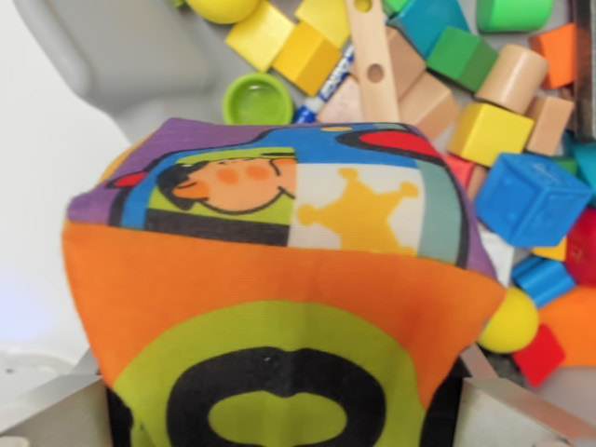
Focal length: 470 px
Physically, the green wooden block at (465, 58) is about 5 centimetres in length.
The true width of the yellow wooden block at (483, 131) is 6 centimetres.
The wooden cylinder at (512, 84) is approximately 4 centimetres in width.
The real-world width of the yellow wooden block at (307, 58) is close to 4 centimetres.
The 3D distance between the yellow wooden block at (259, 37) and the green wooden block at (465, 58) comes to 16 centimetres.
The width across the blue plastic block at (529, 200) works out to 8 centimetres.
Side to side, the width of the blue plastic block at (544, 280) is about 4 centimetres.
